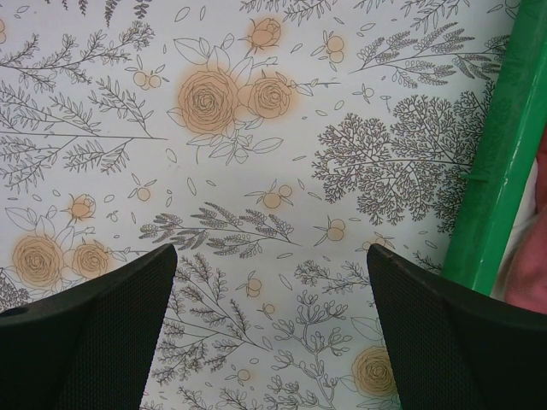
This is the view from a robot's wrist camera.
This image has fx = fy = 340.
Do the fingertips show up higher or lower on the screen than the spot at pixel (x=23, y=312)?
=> Higher.
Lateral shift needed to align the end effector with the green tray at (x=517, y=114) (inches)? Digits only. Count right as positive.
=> 4.5
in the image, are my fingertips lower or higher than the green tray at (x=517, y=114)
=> Lower.
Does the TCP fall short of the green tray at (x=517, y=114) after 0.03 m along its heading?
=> Yep.
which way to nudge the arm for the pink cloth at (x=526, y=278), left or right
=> right
